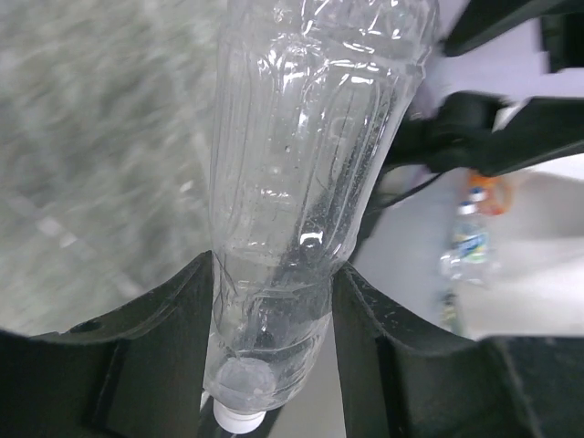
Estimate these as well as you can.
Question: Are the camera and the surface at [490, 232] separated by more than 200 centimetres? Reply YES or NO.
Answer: NO

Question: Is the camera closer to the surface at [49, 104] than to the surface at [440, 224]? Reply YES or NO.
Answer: YES

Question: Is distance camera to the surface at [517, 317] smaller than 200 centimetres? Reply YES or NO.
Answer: YES

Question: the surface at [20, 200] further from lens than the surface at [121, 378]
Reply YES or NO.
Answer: YES

